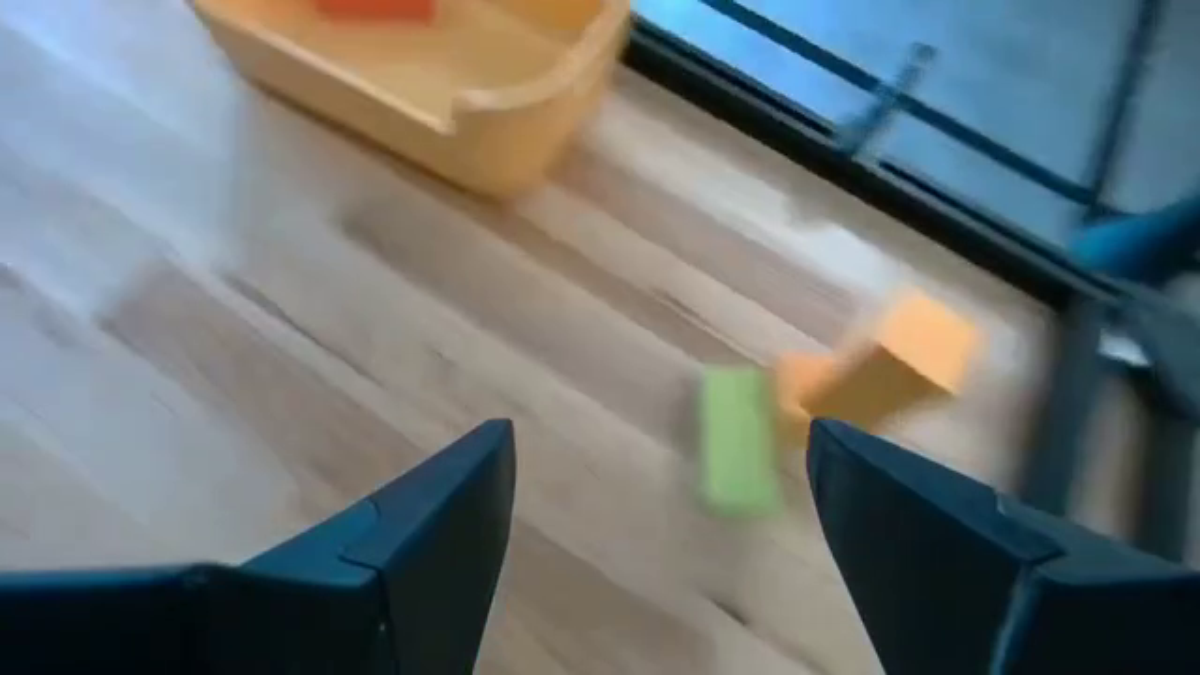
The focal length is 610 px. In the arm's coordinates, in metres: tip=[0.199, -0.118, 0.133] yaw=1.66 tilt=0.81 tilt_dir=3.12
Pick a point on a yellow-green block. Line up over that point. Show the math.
Yellow-green block: pixel (739, 471)
Going straight down, the gripper lands at: (594, 547)
Offset right in the picture ≈ 0.060 m
Offset up in the picture ≈ 0.031 m
Picture right, in the arm's axes = (cos(yaw), sin(yaw)) = (cos(1.66), sin(1.66)) = (-0.089, 0.996)
Picture up, in the arm's axes = (-sin(yaw), cos(yaw)) = (-0.996, -0.089)
Move = offset right × picture right + offset up × picture up = 0.060 × (-0.089, 0.996) + 0.031 × (-0.996, -0.089) = (-0.036, 0.057) m
Target = tip + move = (0.199, -0.118) + (-0.036, 0.057) = (0.163, -0.061) m
Length of the move = √((-0.036)² + 0.057²) = 0.067 m
Lined up to begin with (within 0.02 m)? 0.067 ≥ 0.02, so no
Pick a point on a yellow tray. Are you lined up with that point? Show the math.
Yellow tray: pixel (497, 122)
Going straight down, the gripper lands at: (594, 547)
Offset right in the picture ≈ -0.049 m
Offset up in the picture ≈ 0.153 m
Picture right, in the arm's axes = (cos(yaw), sin(yaw)) = (cos(1.66), sin(1.66)) = (-0.089, 0.996)
Picture up, in the arm's axes = (-sin(yaw), cos(yaw)) = (-0.996, -0.089)
Move = offset right × picture right + offset up × picture up = -0.049 × (-0.089, 0.996) + 0.153 × (-0.996, -0.089) = (-0.148, -0.062) m
Target = tip + move = (0.199, -0.118) + (-0.148, -0.062) = (0.051, -0.180) m
Length of the move = √((-0.148)² + (-0.062)²) = 0.160 m
Lined up (within 0.02 m)? 0.160 ≥ 0.02, so no
